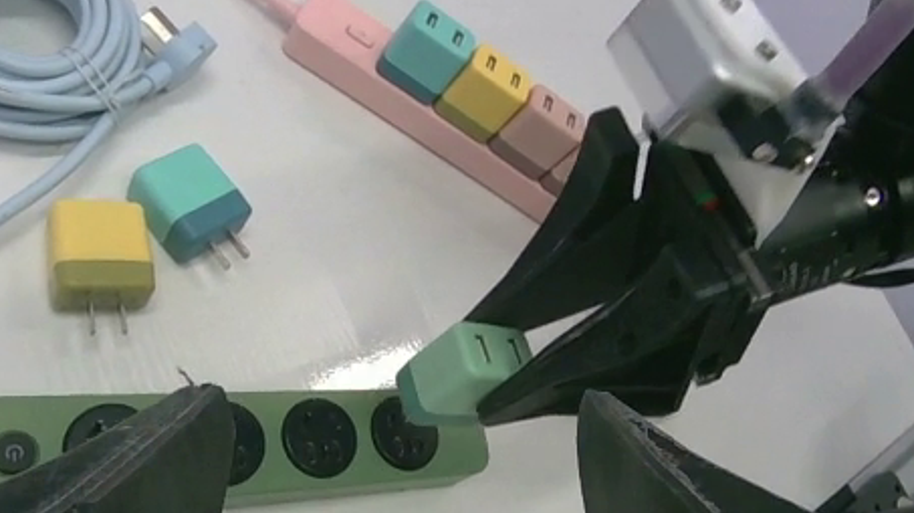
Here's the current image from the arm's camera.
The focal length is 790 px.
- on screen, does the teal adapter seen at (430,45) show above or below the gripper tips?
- above
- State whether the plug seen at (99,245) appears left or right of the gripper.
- left
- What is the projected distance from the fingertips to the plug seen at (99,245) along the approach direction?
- 15.5 cm
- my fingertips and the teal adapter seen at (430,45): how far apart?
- 34.4 cm
